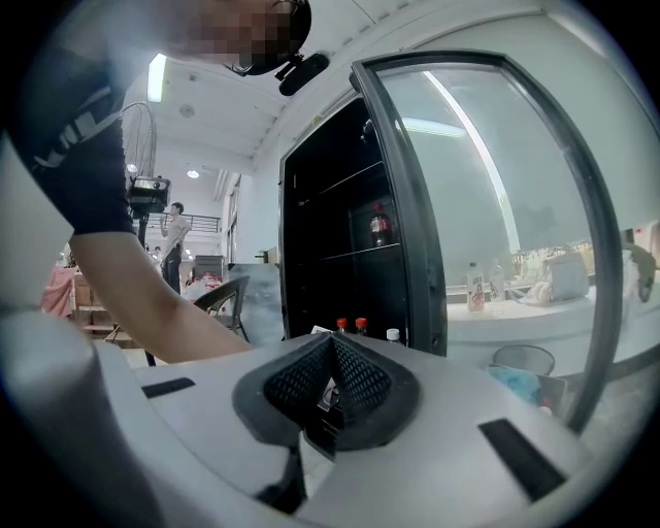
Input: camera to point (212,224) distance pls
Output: 633.1cm
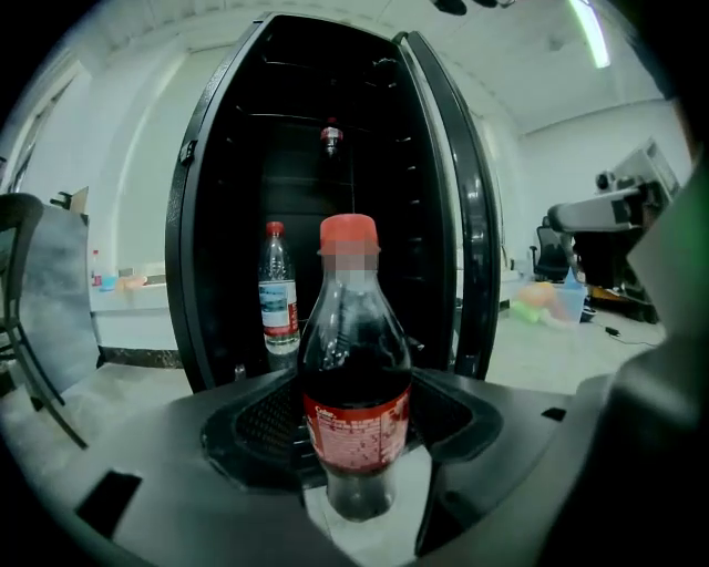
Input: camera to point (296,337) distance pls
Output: 28.2cm
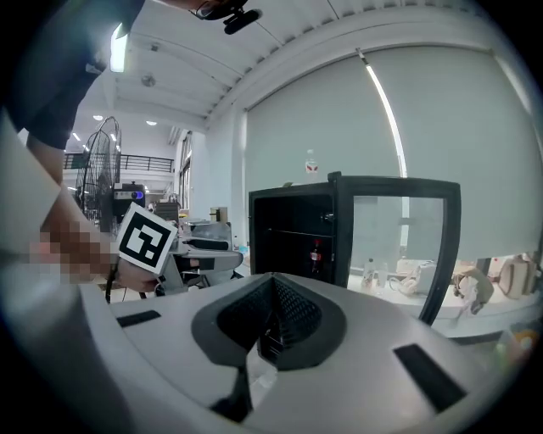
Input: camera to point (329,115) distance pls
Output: 97.2cm
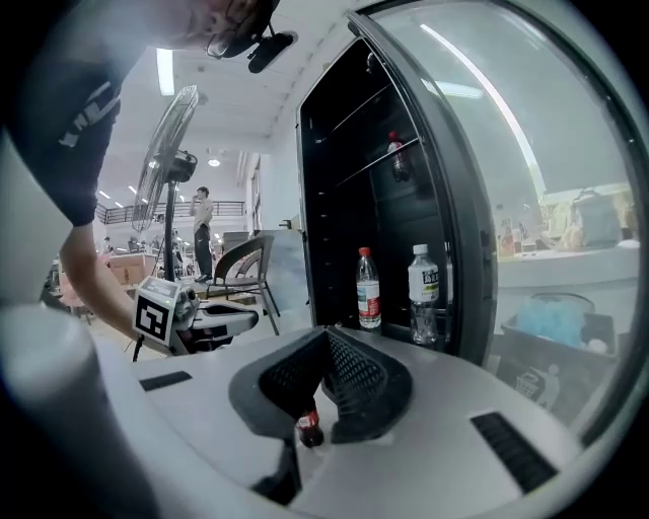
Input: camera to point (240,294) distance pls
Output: 186.8cm
